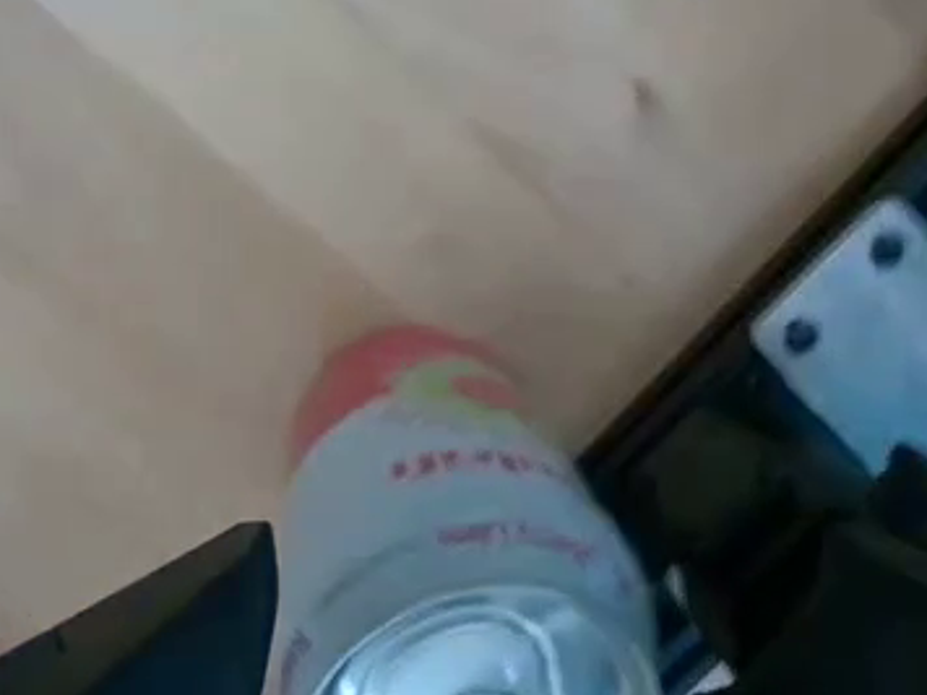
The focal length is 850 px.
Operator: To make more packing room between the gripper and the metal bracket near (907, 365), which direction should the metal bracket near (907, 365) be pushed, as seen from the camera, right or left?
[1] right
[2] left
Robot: [1] right
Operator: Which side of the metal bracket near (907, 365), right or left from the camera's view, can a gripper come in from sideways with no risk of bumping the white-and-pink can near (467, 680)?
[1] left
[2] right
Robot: [2] right
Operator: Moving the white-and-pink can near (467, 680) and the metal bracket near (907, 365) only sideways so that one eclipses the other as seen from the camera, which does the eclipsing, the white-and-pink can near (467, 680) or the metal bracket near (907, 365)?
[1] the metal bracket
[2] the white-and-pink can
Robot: [2] the white-and-pink can
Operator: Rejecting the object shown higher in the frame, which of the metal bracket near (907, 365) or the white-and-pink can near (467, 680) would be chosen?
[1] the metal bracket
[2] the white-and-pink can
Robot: [2] the white-and-pink can
